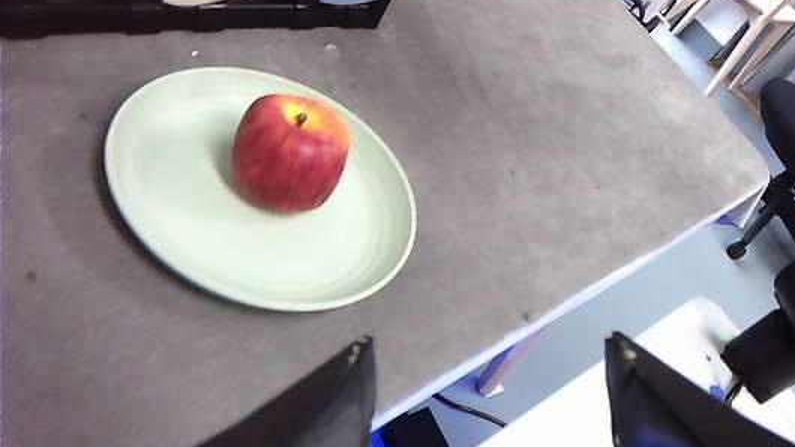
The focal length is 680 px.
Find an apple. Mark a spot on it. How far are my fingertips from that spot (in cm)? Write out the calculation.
Where the fingertips would meet: pixel (496, 383), depth ≈ 12.3 cm
Apple: pixel (291, 143), depth ≈ 41.2 cm
Ahead = object depth - fingertip depth = 41.2 - 12.3 = 28.9 cm
Right of the fingertips ≈ -12.1 cm
Down from the fingertips ≈ -7.6 cm
Total distance = sqrt(ahead^2 + right^2 + down^2) = sqrt(28.9^2 + (-12.1)^2 + (-7.6)^2) = 32.2 cm
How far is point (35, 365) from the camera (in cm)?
32.6
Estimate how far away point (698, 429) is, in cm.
9.2
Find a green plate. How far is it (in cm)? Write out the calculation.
Position in the image: (324, 257)
Opposite edges: (112, 126), (408, 253)
Size in pixels = sqrt((408 - 112)^2 + (253 - 126)^2) = 322 px
True size ≈ 19.5 cm
Depth = focal length * true size / size in pixels = 680 * 19.5 / 322 = 41.2 cm
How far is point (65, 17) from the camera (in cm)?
44.8
